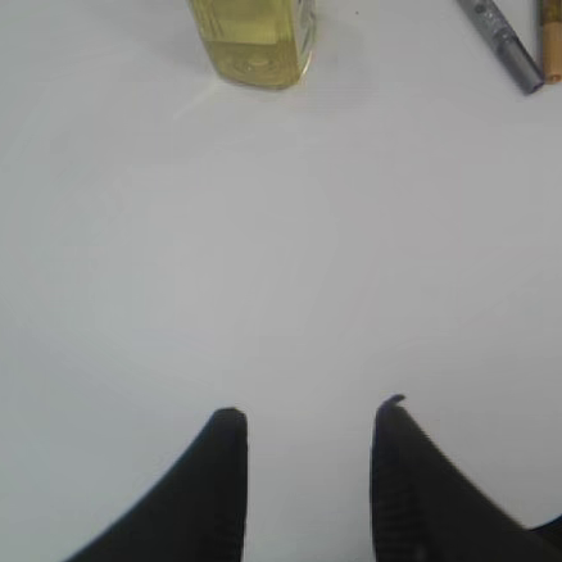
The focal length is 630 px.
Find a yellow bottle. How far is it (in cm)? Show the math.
Location: (254, 39)
Edge pixels: (203, 44), (313, 44)
Size in pixels = 313 - 203 = 110 px
Real size ≈ 6.5 cm
Depth = focal length * real size / size in pixels = 630 * 6.5 / 110 = 37.2 cm
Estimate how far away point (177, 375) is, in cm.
36.2
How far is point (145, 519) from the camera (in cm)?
8.0
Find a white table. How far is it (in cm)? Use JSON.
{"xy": [272, 257], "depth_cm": 37.1}
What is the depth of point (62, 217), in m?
0.38
